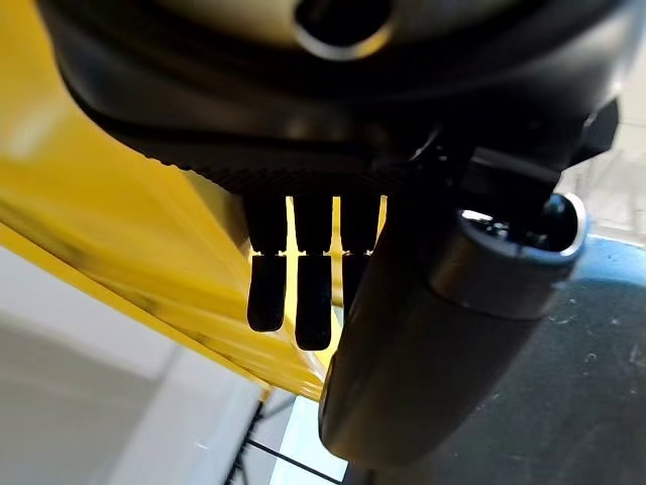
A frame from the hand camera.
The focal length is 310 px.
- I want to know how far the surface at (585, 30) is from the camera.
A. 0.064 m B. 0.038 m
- B.
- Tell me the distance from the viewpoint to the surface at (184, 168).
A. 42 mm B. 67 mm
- B.
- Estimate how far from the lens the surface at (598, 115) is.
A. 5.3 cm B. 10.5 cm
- A.
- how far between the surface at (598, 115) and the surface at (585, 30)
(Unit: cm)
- 2.1 cm
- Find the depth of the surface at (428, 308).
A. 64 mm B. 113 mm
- A.
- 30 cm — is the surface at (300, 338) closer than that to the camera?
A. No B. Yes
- B.
